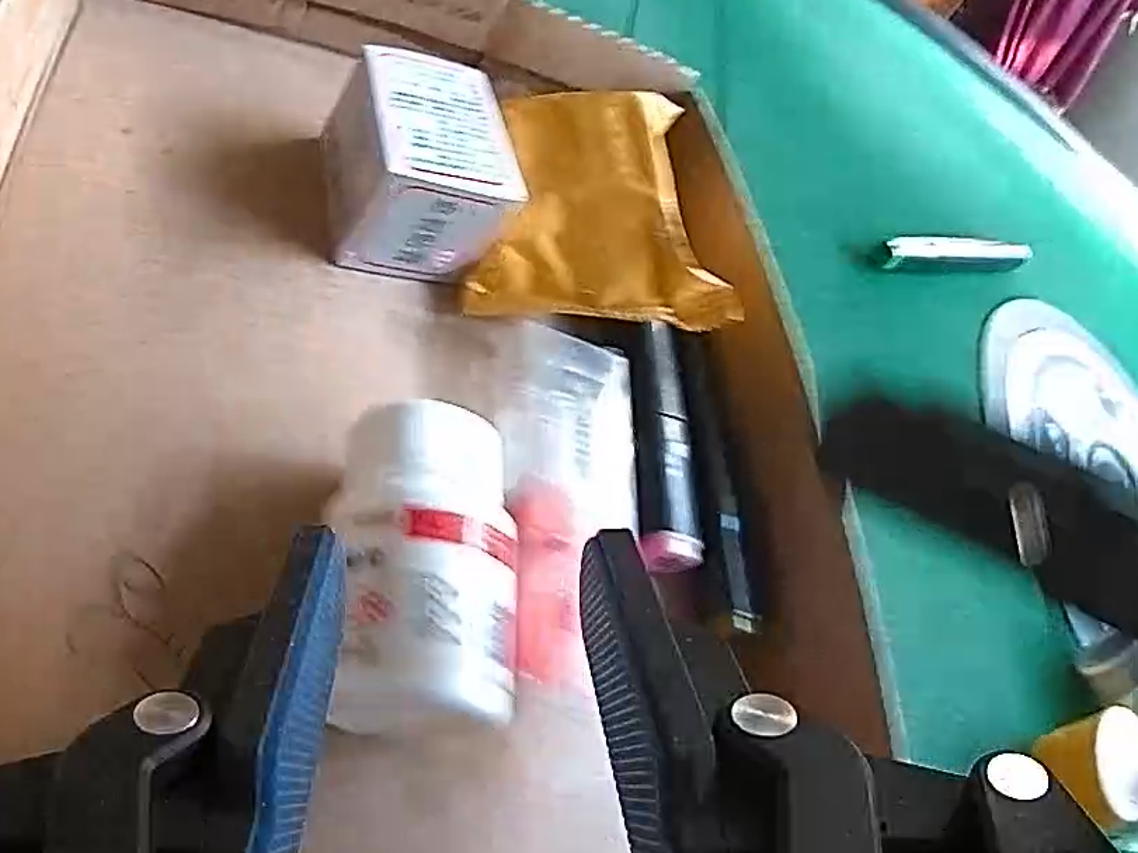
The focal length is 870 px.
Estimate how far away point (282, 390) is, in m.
0.186
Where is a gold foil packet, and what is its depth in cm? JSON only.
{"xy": [598, 240], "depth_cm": 21.6}
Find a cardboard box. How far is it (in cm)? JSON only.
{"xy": [115, 354], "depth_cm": 17.3}
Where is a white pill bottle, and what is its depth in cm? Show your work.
Position in the image: (418, 519)
Edges: (419, 400), (423, 727)
Span in pixels = sqrt((423 - 419)^2 + (727 - 400)^2) = 327 px
True span: about 5.8 cm
Depth = focal length * true span / span in pixels = 870 * 5.8 / 327 = 15.4 cm
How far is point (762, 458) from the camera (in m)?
0.217
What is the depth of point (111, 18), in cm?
21.9
